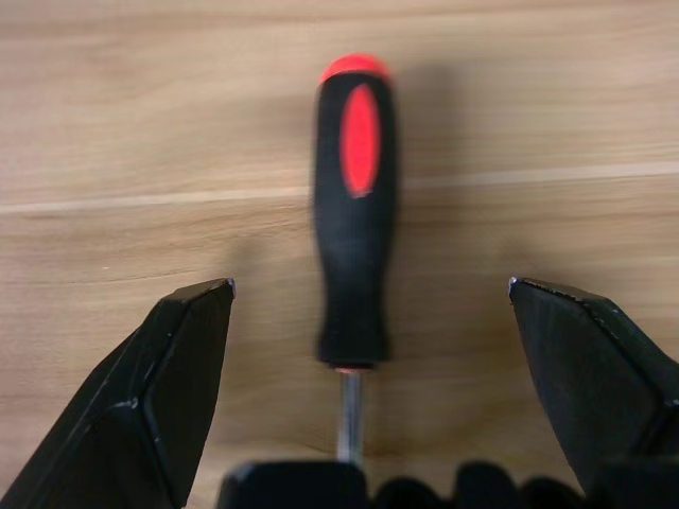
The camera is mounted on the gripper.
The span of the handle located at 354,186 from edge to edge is 2 cm.
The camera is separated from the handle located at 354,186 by 11 cm.
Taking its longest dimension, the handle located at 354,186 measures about 9 cm.
